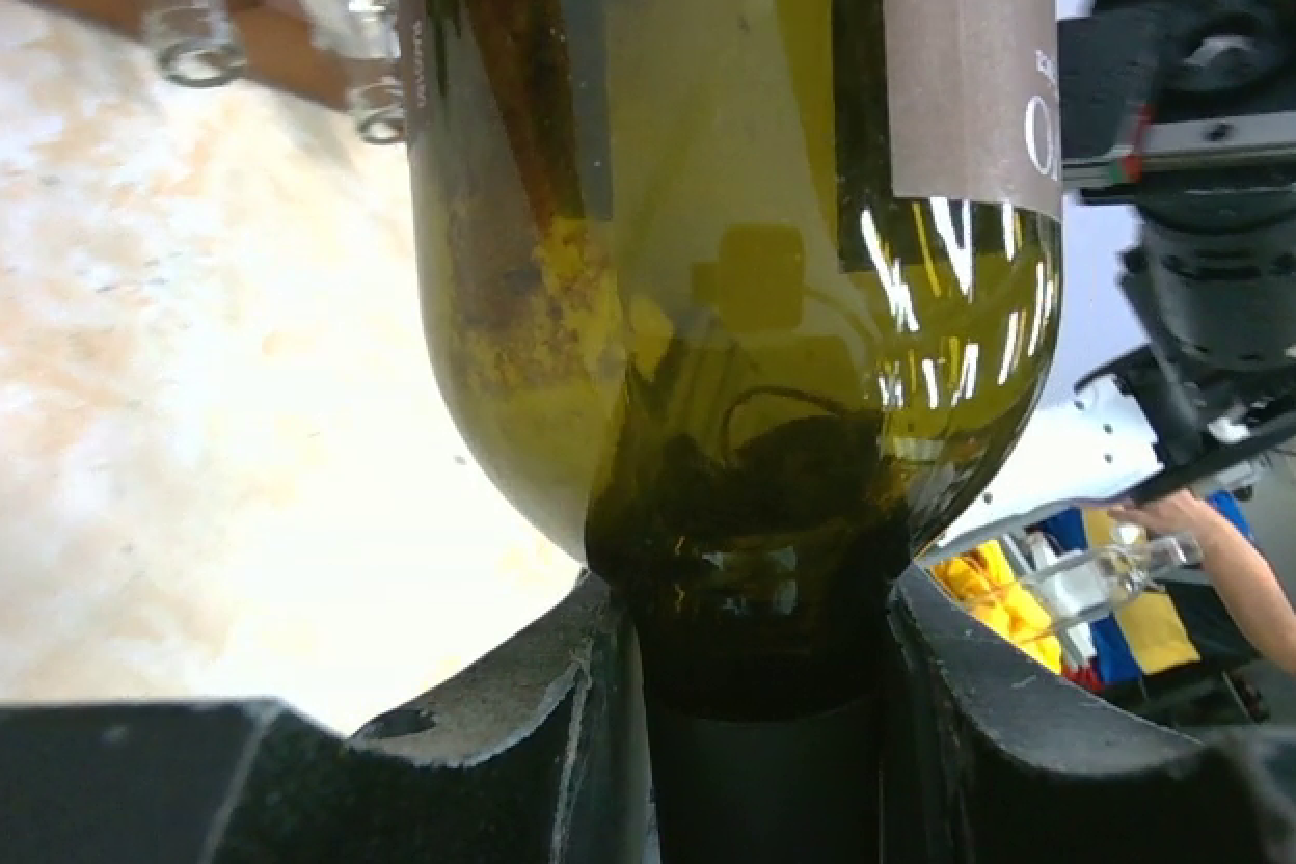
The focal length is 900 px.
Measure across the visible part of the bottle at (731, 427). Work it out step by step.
Actual size ≈ 6.6 cm
Edge pixels: (464, 434), (1025, 420)
Size in the image = √((1025 − 464)² + (434 − 420)²) = 561 px
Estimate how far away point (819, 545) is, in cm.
9.9
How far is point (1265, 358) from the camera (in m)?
0.286
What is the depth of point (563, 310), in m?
0.091
